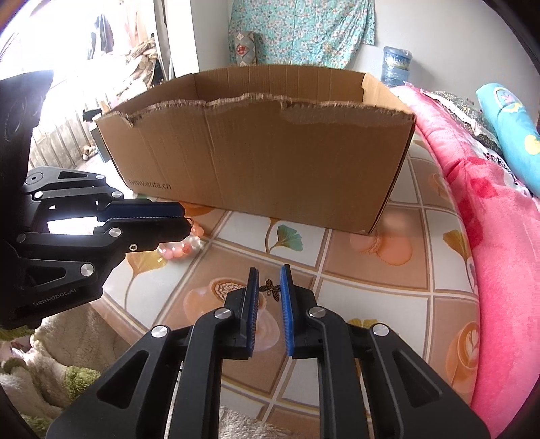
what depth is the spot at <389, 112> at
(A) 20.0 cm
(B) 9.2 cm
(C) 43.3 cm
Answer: (B) 9.2 cm
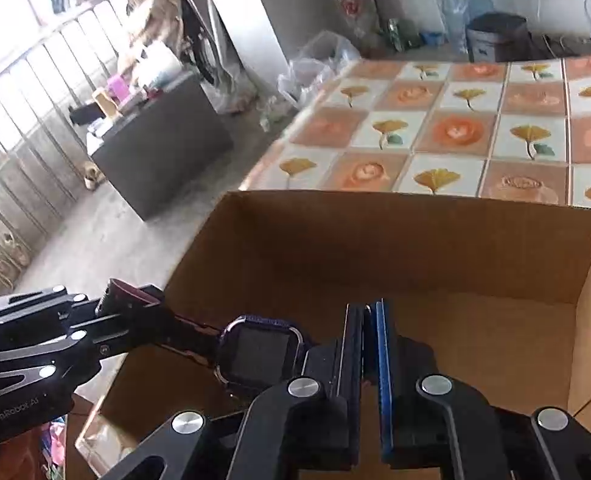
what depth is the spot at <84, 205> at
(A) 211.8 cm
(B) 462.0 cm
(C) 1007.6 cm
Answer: (A) 211.8 cm
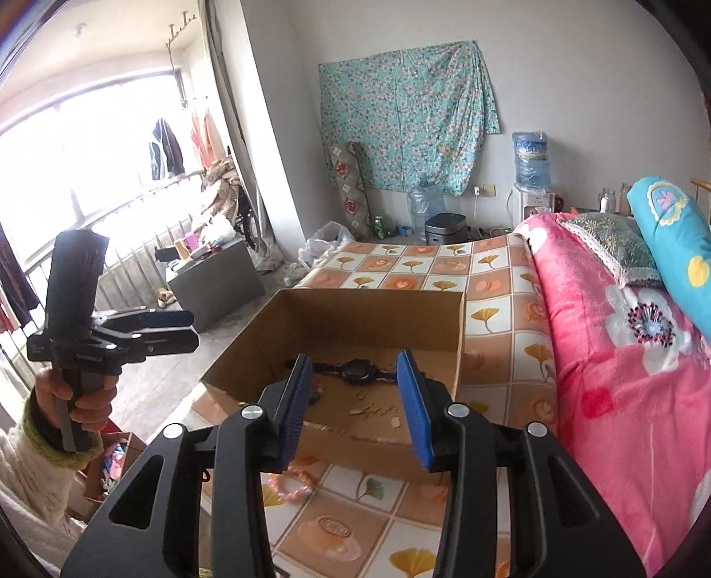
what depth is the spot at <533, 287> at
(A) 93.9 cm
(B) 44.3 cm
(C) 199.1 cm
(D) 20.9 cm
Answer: (B) 44.3 cm
